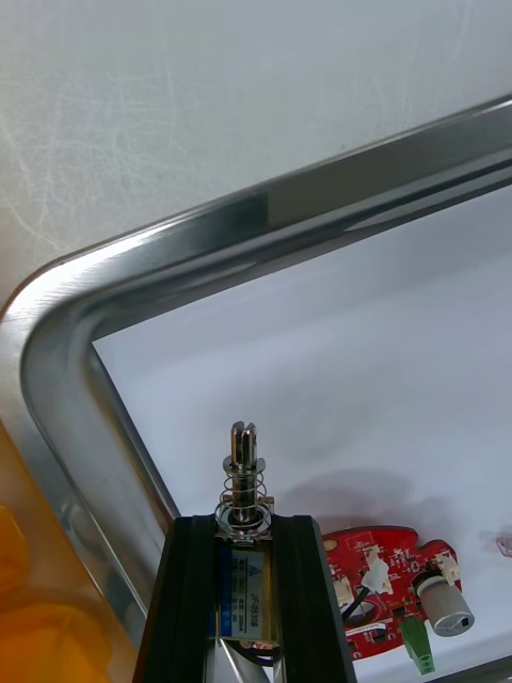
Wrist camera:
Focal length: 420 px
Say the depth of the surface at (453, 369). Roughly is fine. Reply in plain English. Maybe 15cm.
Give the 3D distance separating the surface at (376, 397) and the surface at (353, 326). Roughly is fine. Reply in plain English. 3cm
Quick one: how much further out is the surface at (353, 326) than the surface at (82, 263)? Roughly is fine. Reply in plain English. I'd say 4cm.
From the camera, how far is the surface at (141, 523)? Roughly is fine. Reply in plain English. Its depth is about 15cm.
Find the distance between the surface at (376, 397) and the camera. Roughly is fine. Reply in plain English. 16cm, roughly.
